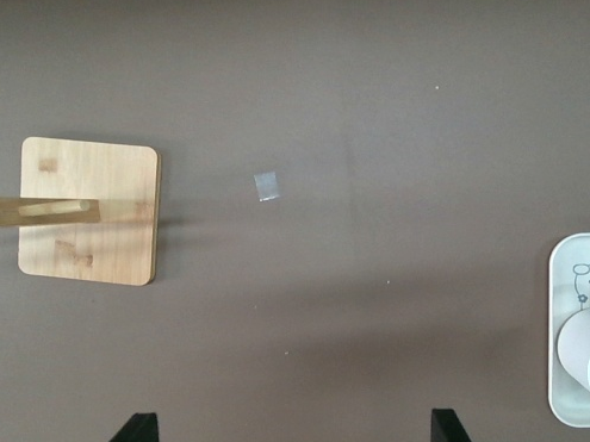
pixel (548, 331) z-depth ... 491 mm.
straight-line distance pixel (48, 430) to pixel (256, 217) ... 373 mm.
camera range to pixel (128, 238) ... 543 mm.
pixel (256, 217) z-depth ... 533 mm.
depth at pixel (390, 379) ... 518 mm.
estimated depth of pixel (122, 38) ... 548 mm.
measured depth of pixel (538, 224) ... 493 mm.
